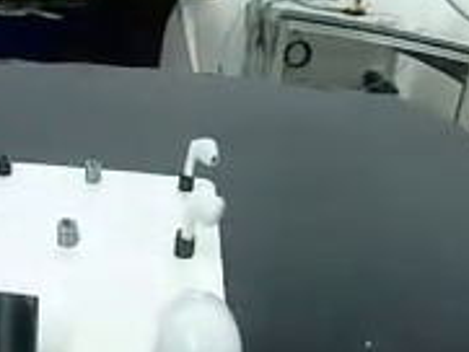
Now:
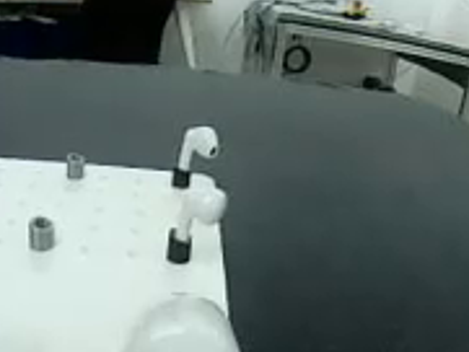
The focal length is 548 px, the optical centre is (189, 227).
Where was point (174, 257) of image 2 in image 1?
[181, 253]
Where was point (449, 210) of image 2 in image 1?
[427, 210]
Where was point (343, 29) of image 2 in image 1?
[343, 26]
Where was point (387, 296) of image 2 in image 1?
[362, 286]
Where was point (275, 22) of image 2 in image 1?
[277, 18]
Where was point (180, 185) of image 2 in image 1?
[185, 189]
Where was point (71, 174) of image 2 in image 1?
[89, 179]
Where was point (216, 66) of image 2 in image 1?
[218, 63]
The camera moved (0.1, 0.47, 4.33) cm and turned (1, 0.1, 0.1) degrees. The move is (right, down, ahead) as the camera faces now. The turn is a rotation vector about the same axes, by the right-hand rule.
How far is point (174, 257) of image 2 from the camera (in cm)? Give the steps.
Same point in image 1: (181, 253)
Lens distortion: small
Corrected for the turn = (181, 253) rotated by (-1, -0.1, -0.1) degrees = (180, 263)
Parallax in x = 180 - 174 = 6 px, too small to triangulate
Depth ≈ 23.2 cm
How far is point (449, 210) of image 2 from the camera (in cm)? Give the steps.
Same point in image 1: (427, 210)
Lens distortion: too large to triangulate
Depth ≈ 34.5 cm
